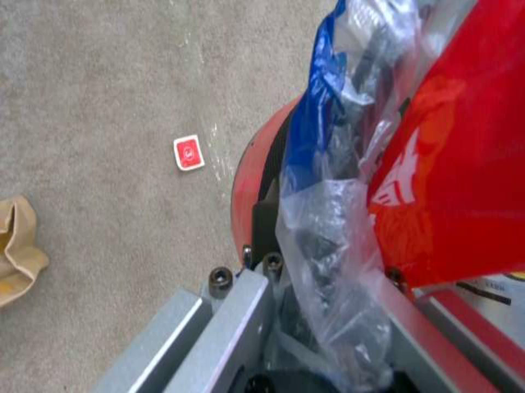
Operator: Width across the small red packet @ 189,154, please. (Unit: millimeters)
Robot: 50 millimeters
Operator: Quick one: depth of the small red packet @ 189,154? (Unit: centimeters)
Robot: 50.2 centimeters
